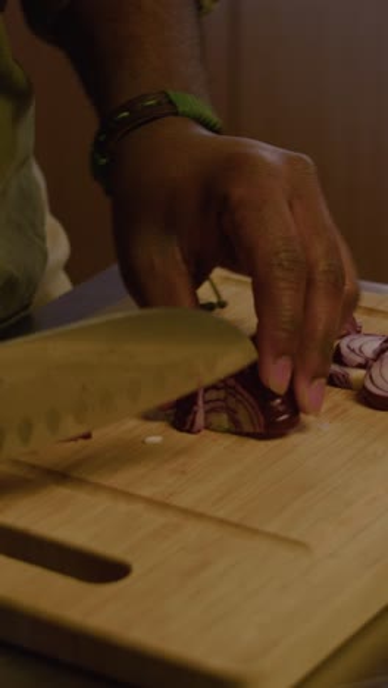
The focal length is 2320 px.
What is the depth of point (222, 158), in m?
1.079
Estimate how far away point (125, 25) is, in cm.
115.4
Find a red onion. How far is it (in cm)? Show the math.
Pixel: (238, 407)
Edge pixels: (175, 407), (297, 409)
Size in the image = √((297 - 175)² + (409 - 407)²) = 122 px
True size ≈ 5.5 cm
Depth = focal length · true size / size in the image = 2320 · 5.5 / 122 = 104.6 cm
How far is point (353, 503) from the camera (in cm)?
98.0
